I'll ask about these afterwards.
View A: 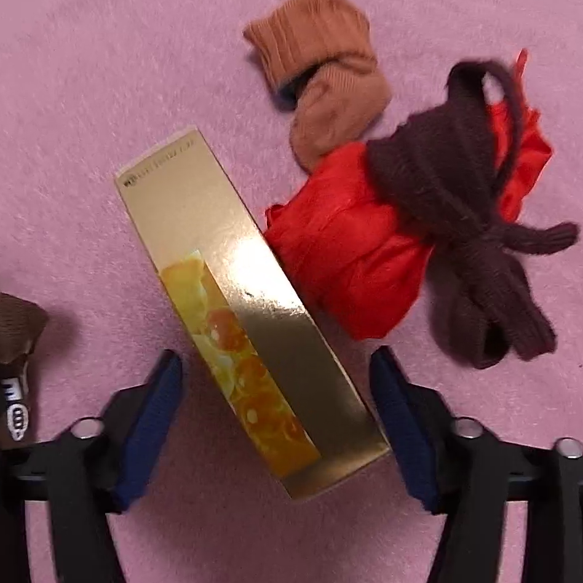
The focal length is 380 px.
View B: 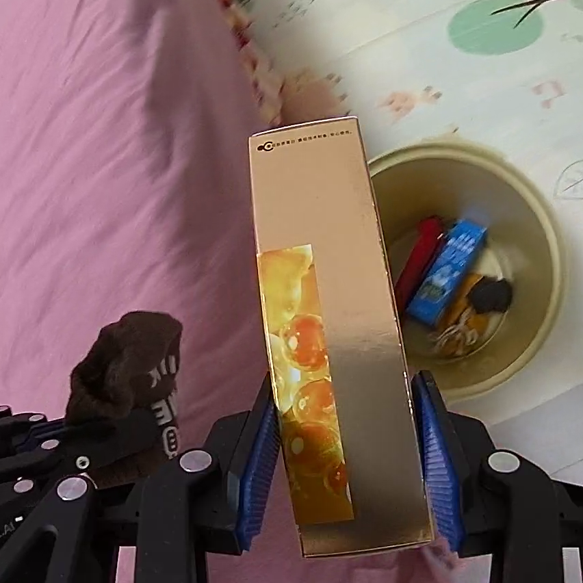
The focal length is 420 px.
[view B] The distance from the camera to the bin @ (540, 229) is 16.3 in.
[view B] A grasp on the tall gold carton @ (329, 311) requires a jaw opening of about 1.4 in.
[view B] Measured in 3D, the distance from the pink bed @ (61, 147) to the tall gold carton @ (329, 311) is 12.2 in.
